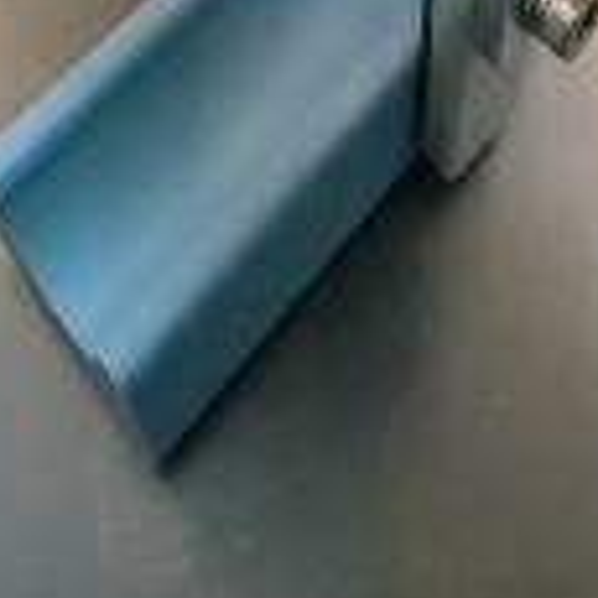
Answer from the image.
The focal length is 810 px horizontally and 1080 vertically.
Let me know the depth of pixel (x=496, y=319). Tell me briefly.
Looks like 13.3 centimetres.
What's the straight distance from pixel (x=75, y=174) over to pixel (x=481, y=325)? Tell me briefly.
I'd say 6.7 centimetres.
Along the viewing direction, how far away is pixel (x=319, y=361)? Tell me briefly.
Maybe 13.1 centimetres.
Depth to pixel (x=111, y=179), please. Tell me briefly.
Estimated at 12.7 centimetres.
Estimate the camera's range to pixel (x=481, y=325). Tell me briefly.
I'd estimate 13.2 centimetres.
